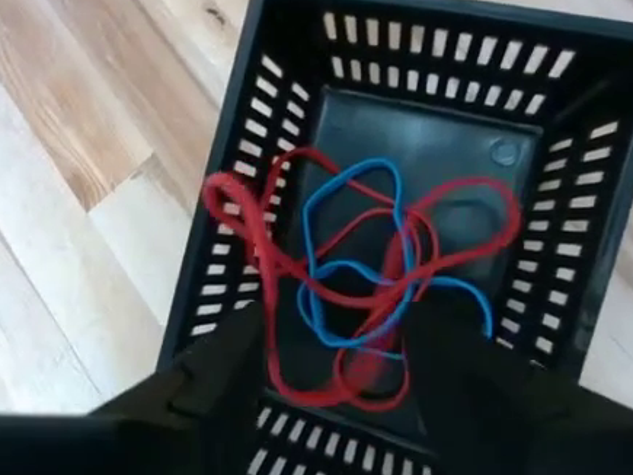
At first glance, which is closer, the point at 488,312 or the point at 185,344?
the point at 185,344

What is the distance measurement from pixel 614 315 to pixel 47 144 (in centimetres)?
24.7

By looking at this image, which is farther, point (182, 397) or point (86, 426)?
point (182, 397)

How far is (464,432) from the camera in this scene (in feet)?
0.254

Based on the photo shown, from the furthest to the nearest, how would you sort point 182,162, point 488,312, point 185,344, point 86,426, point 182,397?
point 182,162 → point 488,312 → point 185,344 → point 182,397 → point 86,426

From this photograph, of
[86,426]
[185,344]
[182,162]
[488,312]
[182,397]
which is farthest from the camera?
[182,162]

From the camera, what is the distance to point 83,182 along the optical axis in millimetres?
212

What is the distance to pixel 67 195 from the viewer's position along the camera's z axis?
21.4 cm

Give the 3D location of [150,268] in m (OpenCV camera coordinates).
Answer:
(-0.073, 0.014, 0.205)

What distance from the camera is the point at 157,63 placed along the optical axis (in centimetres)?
20.6

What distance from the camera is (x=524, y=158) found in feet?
0.568

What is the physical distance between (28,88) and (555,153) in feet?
0.755

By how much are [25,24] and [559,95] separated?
235 millimetres

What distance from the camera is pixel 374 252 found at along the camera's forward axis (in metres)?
0.183

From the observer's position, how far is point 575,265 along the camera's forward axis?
0.130 m

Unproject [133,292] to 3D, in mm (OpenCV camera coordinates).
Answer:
(-82, 24, 206)

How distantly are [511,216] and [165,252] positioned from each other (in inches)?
5.52

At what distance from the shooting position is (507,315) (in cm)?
16.3

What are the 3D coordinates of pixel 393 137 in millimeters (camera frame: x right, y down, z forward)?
(29, -38, 182)

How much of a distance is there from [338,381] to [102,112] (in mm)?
157

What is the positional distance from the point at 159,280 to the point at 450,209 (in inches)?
4.91

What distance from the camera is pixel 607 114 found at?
13.4cm
